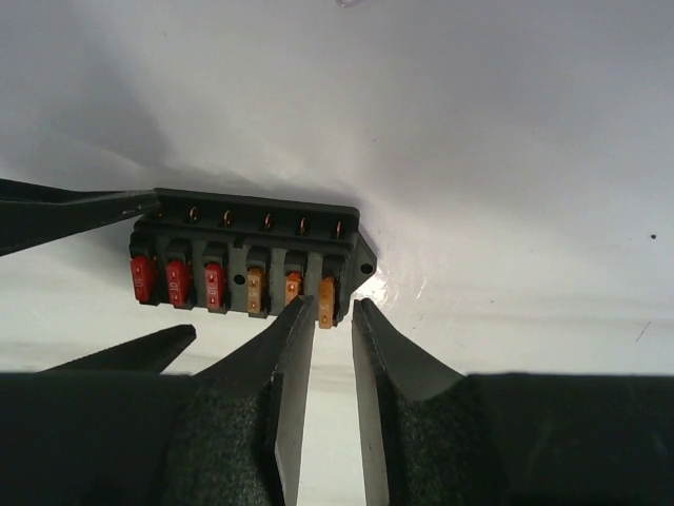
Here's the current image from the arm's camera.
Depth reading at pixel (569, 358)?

21.2 centimeters.

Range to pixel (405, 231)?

18.6 centimeters.

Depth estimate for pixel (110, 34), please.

15.9 centimeters.

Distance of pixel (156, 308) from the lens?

22.4 centimeters.

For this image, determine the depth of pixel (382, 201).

18.0 centimeters.

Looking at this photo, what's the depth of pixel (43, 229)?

11.1 centimeters.

